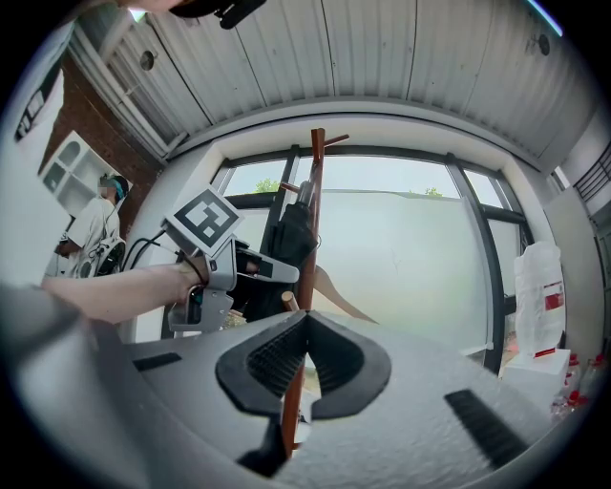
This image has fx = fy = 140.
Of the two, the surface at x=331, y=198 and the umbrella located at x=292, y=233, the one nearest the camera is the umbrella located at x=292, y=233.
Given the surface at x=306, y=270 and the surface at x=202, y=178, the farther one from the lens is the surface at x=202, y=178.
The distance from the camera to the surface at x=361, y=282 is 83.9 cm.
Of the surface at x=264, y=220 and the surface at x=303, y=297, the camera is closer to the surface at x=303, y=297.
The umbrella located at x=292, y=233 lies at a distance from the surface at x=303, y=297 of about 12.8 cm.
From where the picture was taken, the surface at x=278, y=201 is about 107.7 cm away.
